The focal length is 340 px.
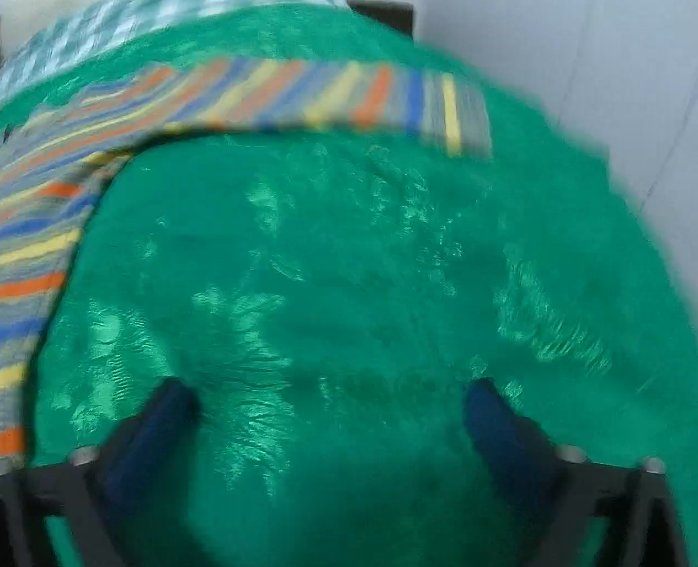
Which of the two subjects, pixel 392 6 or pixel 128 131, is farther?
pixel 392 6

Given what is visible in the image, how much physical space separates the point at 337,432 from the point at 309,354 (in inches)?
1.20

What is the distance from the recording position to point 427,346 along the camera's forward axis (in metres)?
0.126

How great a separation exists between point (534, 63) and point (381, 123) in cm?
113.0

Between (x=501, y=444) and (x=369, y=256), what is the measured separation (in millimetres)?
95

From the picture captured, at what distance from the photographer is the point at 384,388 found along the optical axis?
11.6 cm

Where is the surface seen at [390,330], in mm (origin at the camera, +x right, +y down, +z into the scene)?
(16, 18, 130)

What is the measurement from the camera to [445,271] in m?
0.146

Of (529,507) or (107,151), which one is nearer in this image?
(529,507)

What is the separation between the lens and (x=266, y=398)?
11.1 cm

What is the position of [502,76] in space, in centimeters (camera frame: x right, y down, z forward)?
(61.8, -80.4, 105.4)

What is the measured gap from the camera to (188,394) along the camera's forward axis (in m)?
0.104

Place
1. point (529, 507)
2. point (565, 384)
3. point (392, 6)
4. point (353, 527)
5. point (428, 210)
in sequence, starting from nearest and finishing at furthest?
1. point (529, 507)
2. point (353, 527)
3. point (565, 384)
4. point (428, 210)
5. point (392, 6)

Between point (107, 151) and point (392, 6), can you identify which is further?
point (392, 6)

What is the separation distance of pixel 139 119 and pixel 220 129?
0.302 feet

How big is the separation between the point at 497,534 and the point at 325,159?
0.657ft

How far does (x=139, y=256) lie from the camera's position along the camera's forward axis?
144 millimetres

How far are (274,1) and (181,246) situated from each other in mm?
1216

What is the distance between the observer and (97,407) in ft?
0.331

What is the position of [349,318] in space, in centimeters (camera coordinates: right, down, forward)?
(0.0, 1.4, 13.1)

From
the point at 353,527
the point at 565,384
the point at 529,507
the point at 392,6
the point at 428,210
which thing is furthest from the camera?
the point at 392,6

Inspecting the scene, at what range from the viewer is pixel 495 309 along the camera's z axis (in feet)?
0.441

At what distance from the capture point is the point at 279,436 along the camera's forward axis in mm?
104
